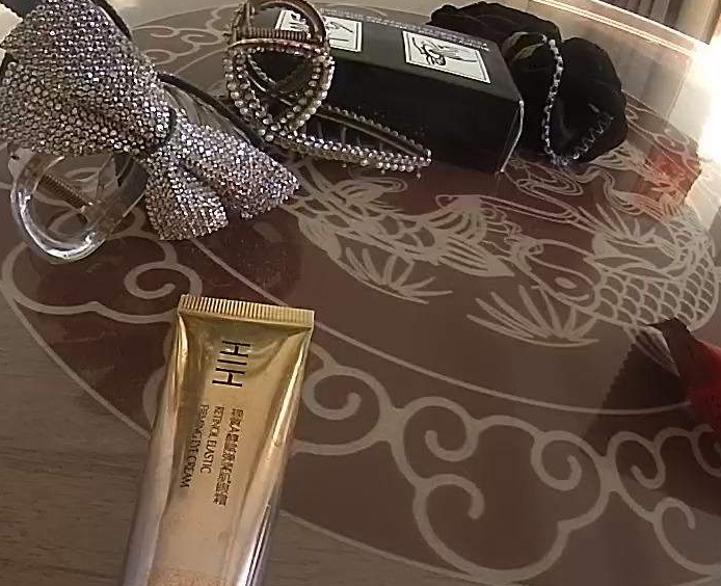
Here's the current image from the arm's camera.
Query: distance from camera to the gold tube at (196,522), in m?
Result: Roughly 0.096 m.
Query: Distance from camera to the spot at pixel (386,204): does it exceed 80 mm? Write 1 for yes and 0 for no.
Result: 1
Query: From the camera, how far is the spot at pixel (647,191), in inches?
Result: Roughly 10.4 in.
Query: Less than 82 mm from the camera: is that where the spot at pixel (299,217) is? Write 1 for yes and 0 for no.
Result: 0
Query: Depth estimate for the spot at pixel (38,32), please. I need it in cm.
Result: Roughly 11.3 cm.
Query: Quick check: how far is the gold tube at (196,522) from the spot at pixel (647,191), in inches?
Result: Roughly 9.6 in.
